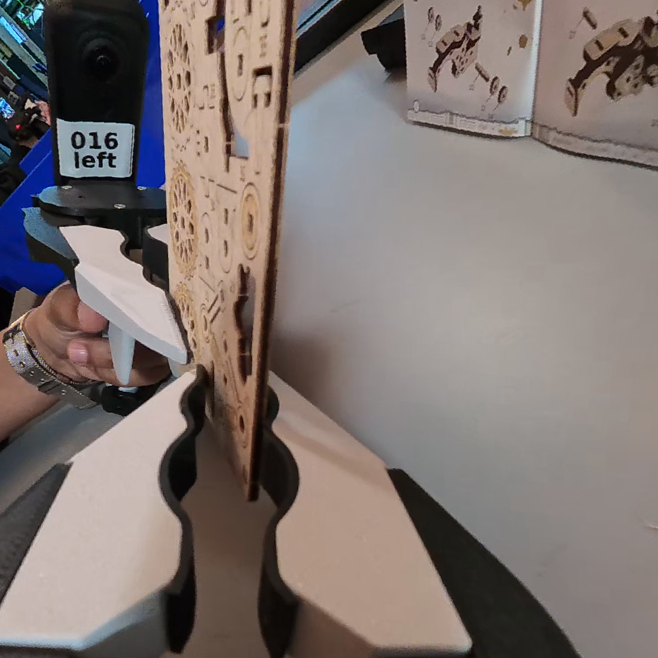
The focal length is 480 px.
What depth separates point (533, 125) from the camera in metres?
0.241

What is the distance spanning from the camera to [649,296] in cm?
16.6

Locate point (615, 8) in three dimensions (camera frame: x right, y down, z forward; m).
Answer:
(0.083, -0.094, 0.189)

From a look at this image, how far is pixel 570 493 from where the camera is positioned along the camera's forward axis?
0.138 meters

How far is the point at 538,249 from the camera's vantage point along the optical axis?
20.0 centimetres

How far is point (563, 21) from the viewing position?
20.9cm

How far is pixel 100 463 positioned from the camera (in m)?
0.084

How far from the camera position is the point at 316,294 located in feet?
0.843

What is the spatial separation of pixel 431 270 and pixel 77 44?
18.3cm

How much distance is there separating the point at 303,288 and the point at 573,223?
0.395 ft

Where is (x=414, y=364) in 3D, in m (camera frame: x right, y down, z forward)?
(0.030, 0.016, 0.195)

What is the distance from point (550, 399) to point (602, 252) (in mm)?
56

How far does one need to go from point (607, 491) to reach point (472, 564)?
76 millimetres

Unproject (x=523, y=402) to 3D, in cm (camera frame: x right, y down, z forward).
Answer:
(5.7, 2.5, 16.2)

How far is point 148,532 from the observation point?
7.0 centimetres

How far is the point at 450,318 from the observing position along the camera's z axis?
200mm

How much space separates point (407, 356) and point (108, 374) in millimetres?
161
